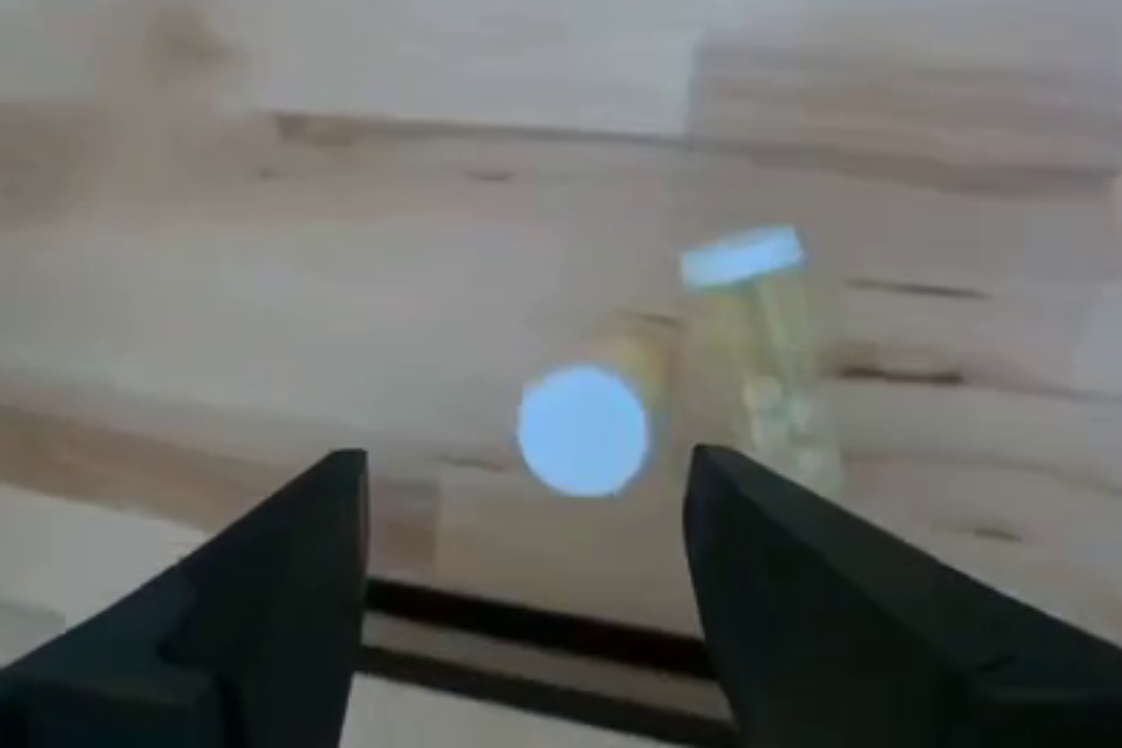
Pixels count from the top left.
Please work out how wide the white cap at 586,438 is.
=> 2.6 centimeters
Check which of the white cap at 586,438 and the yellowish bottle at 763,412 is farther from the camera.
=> the yellowish bottle
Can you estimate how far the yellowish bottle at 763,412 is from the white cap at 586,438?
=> 6.8 centimeters
